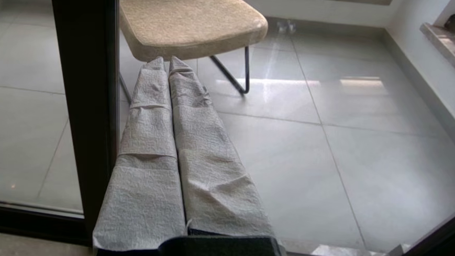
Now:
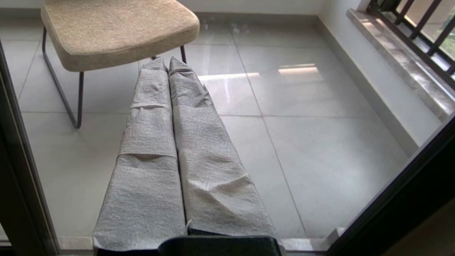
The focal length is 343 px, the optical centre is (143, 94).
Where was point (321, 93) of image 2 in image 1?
[386, 108]
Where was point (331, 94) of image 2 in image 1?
[396, 109]
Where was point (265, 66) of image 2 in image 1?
[326, 75]
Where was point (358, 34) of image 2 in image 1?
[433, 50]
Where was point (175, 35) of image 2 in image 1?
[243, 35]
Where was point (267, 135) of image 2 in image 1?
[327, 143]
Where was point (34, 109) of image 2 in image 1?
hidden
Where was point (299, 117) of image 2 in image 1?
[361, 129]
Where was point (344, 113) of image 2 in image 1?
[410, 130]
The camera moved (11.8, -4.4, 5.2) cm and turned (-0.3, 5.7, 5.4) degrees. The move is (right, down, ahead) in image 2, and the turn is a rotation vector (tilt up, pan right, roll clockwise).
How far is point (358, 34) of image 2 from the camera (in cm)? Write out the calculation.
In image 1: (433, 50)
Lens distortion: small
Without the rotation = (433, 50) rotated by (0.3, -5.7, -5.4) degrees = (374, 28)
Disparity in x = 374 - 358 = 16 px
Pixels from centre = 374 - 143 = 231 px
Depth = (focal length × move right - pixels from centre × move ahead) / disparity = (343 × 11.8 - 231 × 5.2) / 16 = (4047.4 - 1201.2) / 16 = 2846.2 / 16 = 177.9 cm
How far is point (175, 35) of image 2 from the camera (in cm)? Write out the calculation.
In image 1: (243, 35)
Lens distortion: small
Without the rotation = (243, 35) rotated by (0.3, -5.7, -5.4) degrees = (201, 27)
Disparity in x = 201 - 175 = 26 px
Pixels from centre = 201 - 143 = 58 px
Depth = (focal length × move right - pixels from centre × move ahead) / disparity = (343 × 11.8 - 58 × 5.2) / 26 = (4047.4 - 301.6) / 26 = 3745.8 / 26 = 144.1 cm
